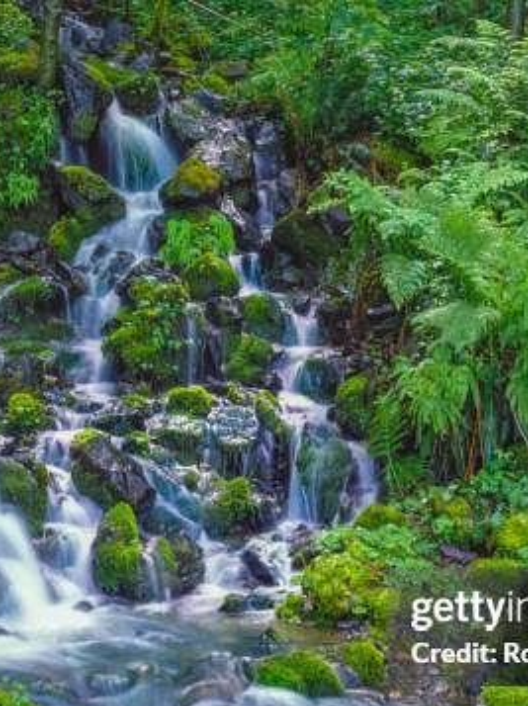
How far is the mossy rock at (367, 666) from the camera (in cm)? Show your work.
Edges: (366, 637), (366, 686)
Actual size ~ 31.5 cm
Size in pixels = 686 - 637 = 49 px
Focal length ~ 960 px
Depth = focal length * actual size / size in pixels = 960 * 31.5 / 49 = 617.1 cm
